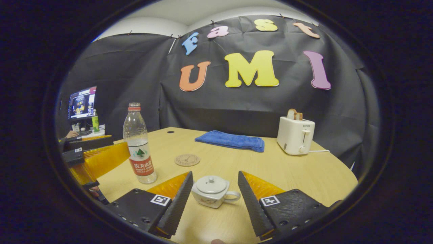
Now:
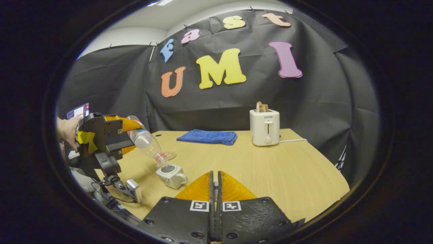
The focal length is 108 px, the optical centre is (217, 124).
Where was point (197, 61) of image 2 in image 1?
[226, 57]
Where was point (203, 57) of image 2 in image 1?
[233, 54]
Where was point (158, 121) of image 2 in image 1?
[170, 116]
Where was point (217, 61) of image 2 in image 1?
[248, 61]
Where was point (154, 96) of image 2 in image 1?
[170, 89]
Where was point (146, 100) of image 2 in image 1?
[160, 92]
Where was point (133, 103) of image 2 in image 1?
[145, 94]
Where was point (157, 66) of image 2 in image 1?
[176, 58]
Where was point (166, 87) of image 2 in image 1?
[186, 81]
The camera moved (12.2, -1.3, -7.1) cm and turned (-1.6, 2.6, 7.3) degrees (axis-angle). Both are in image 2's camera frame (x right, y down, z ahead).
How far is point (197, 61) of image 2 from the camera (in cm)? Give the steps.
In image 1: (226, 57)
Lens distortion: too large to triangulate
Depth ≈ 74.0 cm
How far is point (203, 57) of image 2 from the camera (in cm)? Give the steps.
In image 1: (233, 54)
Lens distortion: too large to triangulate
Depth ≈ 70.8 cm
